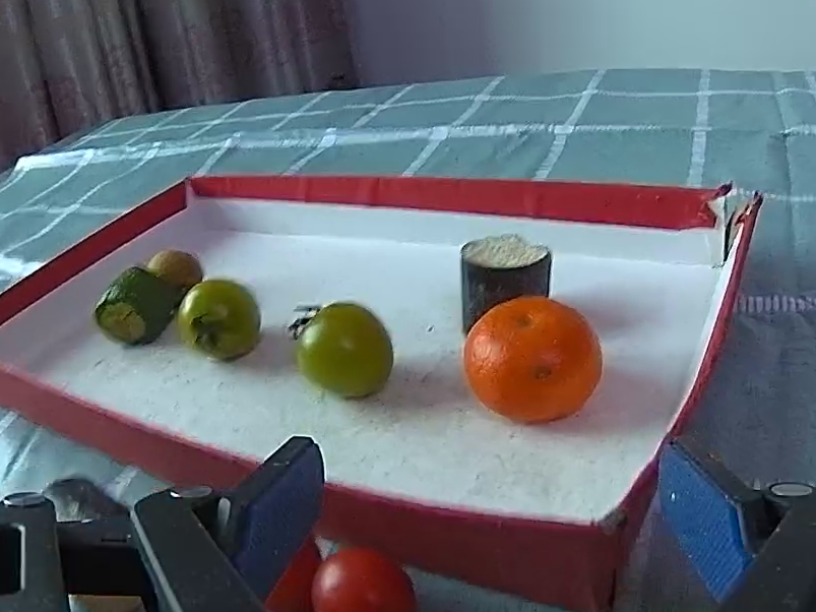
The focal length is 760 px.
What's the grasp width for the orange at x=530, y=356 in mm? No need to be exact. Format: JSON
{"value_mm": 45}
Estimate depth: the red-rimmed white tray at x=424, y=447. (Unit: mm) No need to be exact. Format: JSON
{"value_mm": 249}
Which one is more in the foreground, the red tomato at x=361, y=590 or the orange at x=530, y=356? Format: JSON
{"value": "red tomato"}
